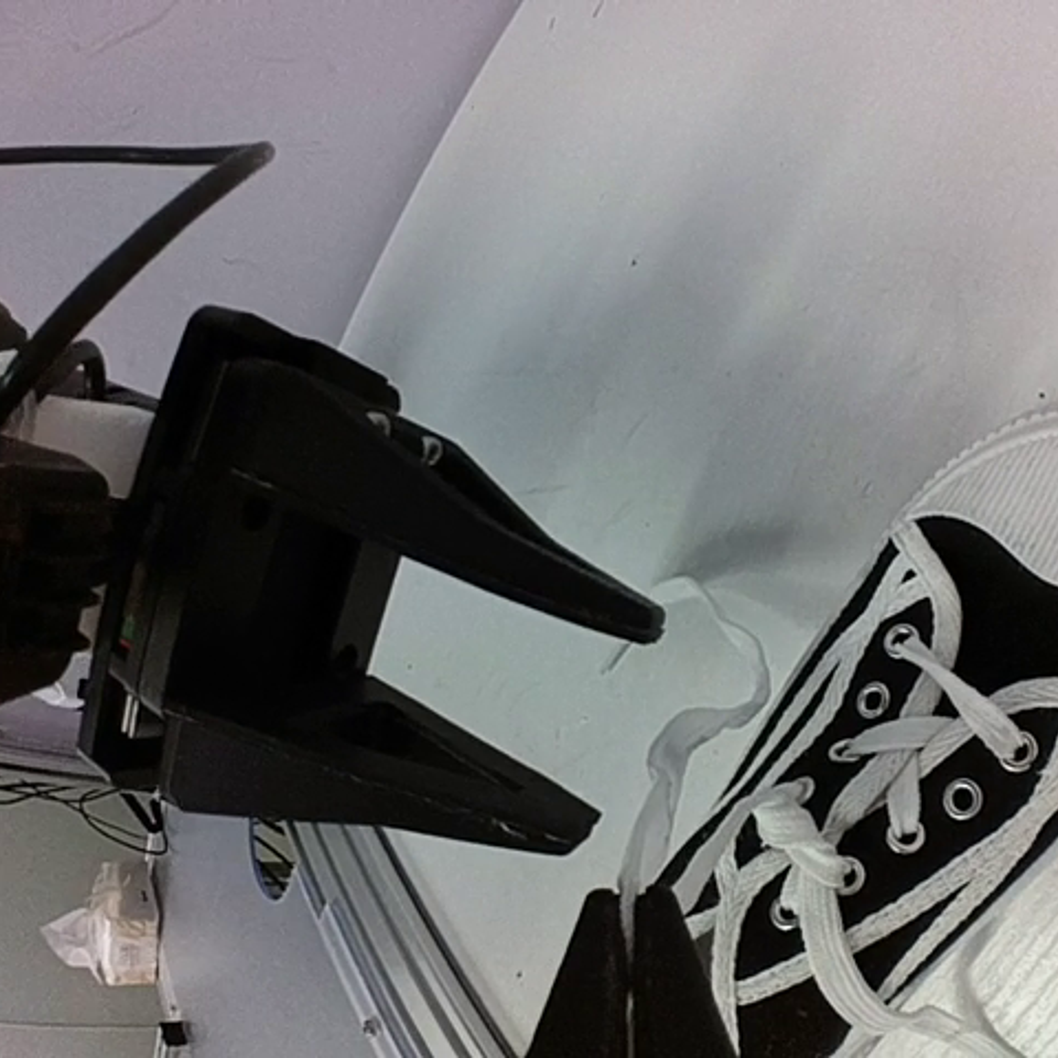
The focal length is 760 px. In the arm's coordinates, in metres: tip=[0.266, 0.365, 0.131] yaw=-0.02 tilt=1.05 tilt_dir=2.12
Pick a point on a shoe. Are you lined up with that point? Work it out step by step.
Shoe: at (1015, 660)
Spot straight below the gripper: (878, 862)
Offset right in the image: about 0.029 m
Offset up in the image: about 0.041 m
Image right, in the arm's axes = (cos(yaw), sin(yaw)) = (cos(-0.02), sin(-0.02)) = (1.000, -0.020)
Image up, in the arm's axes = (-sin(yaw), cos(yaw)) = (0.020, 1.000)
Move = offset right * image right + offset up * image up = 0.029 * (1.000, -0.020) + 0.041 * (0.020, 1.000) = (0.030, 0.040) m
Goal = tip + move = (0.266, 0.365) + (0.030, 0.040) = (0.296, 0.405) m
Distance to move = sqrt(0.030^2 + 0.040^2) = 0.050 m
Lined up (within 0.02 m)? 0.050 >= 0.02, so no
